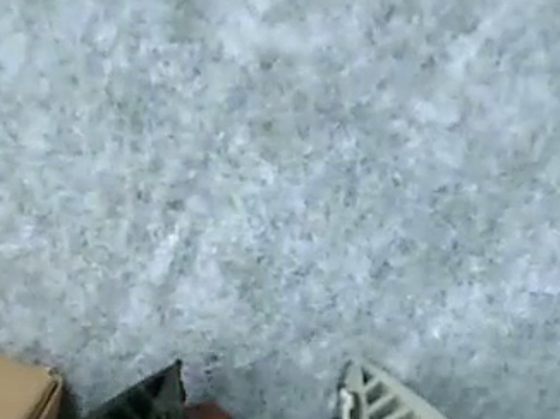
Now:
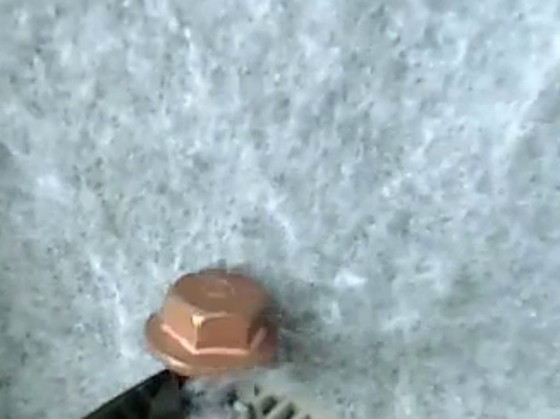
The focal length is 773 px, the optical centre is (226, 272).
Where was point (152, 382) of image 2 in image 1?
on the gripper
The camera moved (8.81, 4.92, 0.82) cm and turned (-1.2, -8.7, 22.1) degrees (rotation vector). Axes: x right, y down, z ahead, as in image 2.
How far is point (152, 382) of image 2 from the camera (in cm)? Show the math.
Match in image 1: it moves with the camera, so can't triangulate
Depth by eye ~ 12.2 cm
